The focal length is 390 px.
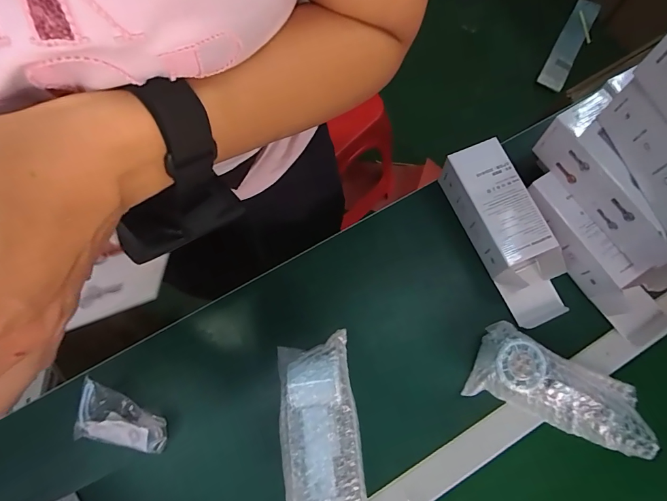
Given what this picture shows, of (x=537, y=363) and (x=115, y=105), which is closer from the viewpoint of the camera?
(x=115, y=105)

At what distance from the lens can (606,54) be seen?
1.298 metres

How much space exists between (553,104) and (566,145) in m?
1.220

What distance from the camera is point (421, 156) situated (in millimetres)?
1293

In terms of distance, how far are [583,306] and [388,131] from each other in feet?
2.304

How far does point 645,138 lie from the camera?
35.7 cm

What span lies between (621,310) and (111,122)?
0.521 m

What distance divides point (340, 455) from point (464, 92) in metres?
1.085

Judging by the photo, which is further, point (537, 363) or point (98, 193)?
point (537, 363)

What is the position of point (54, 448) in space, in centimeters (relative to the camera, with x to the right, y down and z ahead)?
(-37.2, 26.6, 55.6)

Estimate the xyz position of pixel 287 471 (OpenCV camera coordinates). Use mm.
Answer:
(-46, 230, 409)

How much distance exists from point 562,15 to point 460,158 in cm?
152.0

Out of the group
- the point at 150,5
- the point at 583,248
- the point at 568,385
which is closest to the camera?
the point at 150,5

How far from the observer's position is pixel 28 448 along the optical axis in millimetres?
547

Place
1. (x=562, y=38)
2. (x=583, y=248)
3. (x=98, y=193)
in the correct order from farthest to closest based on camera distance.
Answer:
(x=562, y=38) > (x=583, y=248) > (x=98, y=193)

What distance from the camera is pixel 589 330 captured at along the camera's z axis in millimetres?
488

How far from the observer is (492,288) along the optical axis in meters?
0.504

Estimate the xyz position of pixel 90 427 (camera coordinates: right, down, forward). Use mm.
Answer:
(-268, 198, 458)

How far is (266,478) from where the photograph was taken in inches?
18.87

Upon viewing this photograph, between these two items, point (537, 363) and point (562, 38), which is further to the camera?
point (562, 38)

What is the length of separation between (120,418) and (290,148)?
364mm

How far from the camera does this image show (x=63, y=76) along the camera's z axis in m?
0.171

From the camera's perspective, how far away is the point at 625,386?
438 millimetres
